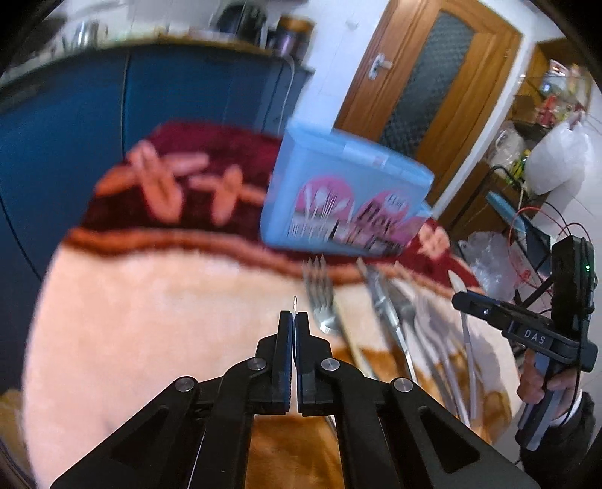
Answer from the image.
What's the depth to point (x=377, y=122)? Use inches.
About 46.1 inches.

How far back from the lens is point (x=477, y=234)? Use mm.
The camera is 593 millimeters from point (x=477, y=234).

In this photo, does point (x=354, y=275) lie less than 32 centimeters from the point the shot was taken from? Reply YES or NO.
YES.

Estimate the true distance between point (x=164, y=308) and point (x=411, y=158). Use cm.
Looks like 154.1 centimeters.

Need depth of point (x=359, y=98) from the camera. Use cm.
110.7 centimeters.

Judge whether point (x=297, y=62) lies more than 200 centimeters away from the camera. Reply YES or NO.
NO.

